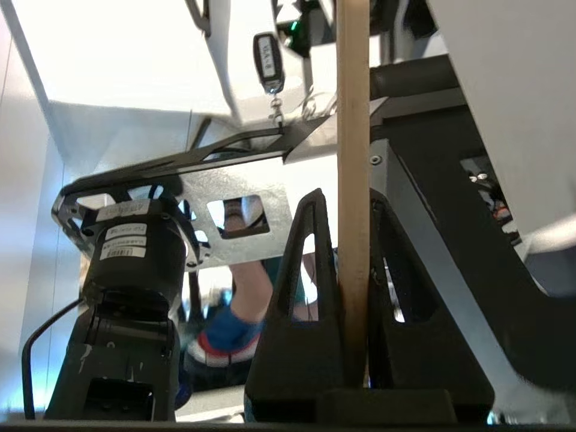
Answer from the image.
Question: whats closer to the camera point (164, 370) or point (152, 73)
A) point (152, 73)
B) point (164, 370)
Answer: B

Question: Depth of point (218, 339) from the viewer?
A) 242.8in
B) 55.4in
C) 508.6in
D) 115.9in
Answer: B

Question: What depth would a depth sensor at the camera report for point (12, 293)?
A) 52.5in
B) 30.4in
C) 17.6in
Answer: B

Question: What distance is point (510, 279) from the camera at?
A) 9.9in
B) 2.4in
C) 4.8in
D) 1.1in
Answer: A

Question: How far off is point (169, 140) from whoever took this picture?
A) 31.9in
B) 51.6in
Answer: B

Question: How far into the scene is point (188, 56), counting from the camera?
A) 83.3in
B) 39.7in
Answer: B

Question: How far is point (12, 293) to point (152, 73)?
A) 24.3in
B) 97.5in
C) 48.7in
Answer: A

